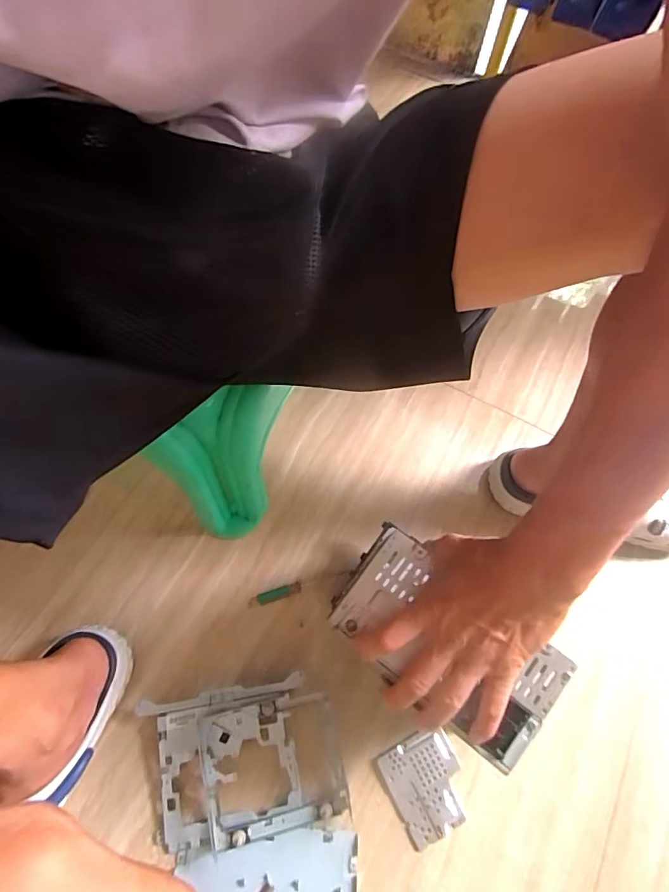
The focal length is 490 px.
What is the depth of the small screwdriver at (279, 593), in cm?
58.2
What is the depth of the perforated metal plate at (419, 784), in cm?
50.8
